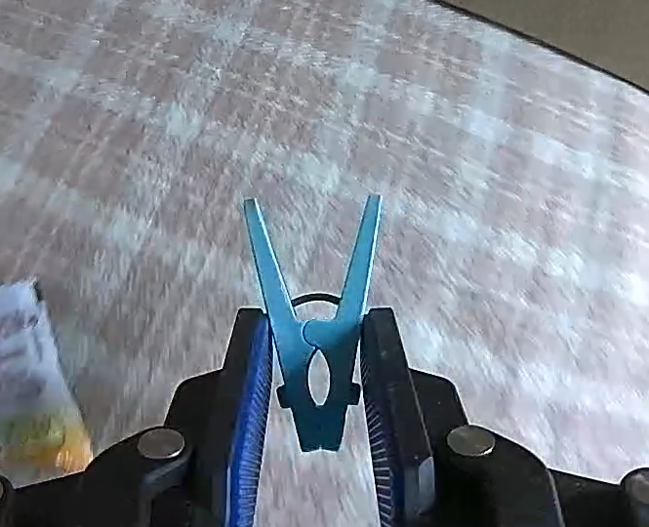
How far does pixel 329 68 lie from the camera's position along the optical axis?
0.19 meters

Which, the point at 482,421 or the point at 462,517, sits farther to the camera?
the point at 482,421

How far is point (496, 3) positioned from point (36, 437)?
0.670 feet

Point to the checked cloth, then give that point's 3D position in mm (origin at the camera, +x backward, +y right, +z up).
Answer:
(94, 95), at (-174, -73, 51)

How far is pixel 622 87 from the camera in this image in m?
0.20

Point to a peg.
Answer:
[318,368]

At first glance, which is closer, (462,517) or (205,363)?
(462,517)

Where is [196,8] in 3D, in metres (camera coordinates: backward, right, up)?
(-0.188, -0.044, 0.086)

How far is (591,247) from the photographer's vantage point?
0.18 meters

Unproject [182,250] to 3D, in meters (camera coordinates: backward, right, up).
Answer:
(-0.165, -0.040, 0.003)

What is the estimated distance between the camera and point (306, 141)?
0.18 meters

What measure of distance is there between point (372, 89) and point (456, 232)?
0.175ft

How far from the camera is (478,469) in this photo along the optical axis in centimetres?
7.7

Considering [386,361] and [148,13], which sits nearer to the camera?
[386,361]

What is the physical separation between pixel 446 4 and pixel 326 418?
0.522 ft

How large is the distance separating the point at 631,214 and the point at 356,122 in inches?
3.89

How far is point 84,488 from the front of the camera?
7.2cm

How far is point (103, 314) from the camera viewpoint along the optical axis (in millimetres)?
157

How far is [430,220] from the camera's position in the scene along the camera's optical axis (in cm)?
17.7
